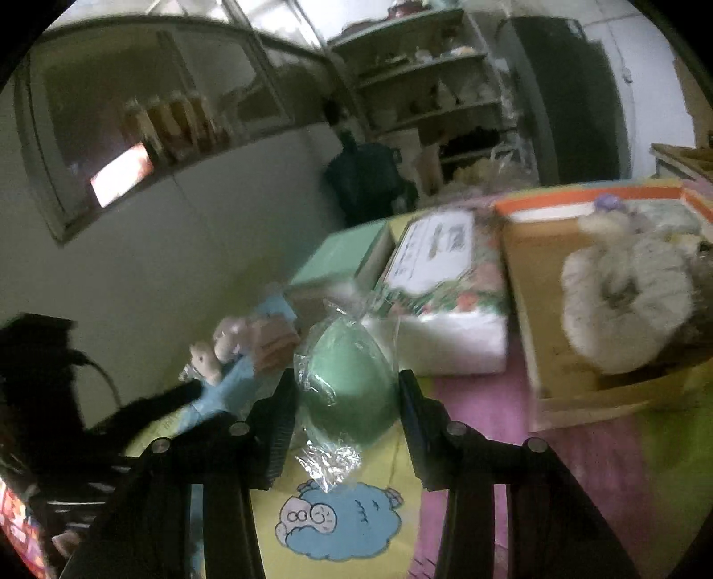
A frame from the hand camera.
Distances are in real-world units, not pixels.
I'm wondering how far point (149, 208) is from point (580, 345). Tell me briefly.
Just about 55.9 cm.
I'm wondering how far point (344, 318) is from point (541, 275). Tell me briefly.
Just about 17.3 cm.
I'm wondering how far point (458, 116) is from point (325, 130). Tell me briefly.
Just about 115.8 cm.
